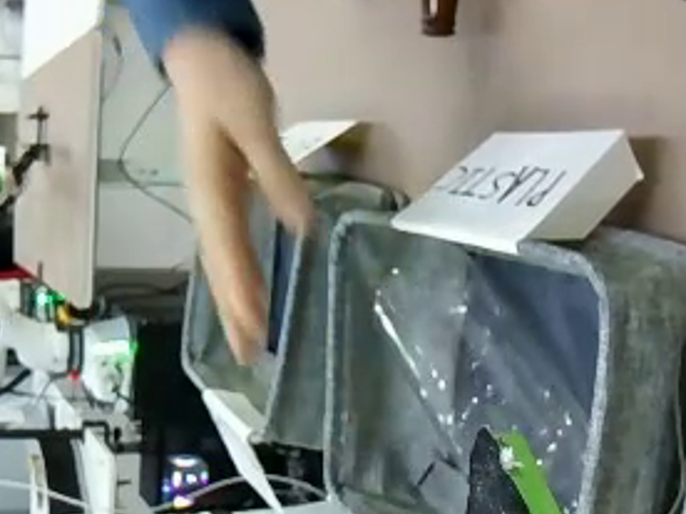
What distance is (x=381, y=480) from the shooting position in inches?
25.20

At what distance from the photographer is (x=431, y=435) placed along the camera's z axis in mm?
622

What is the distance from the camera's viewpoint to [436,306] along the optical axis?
23.86 inches

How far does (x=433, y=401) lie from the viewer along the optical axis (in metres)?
0.62

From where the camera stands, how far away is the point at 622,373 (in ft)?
1.21

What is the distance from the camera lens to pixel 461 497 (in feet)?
1.99

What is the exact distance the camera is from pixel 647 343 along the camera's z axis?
1.237ft

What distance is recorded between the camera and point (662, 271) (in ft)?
1.26

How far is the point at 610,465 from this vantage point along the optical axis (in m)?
0.38

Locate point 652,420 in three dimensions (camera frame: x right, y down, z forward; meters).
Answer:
(0.141, 0.072, 0.388)
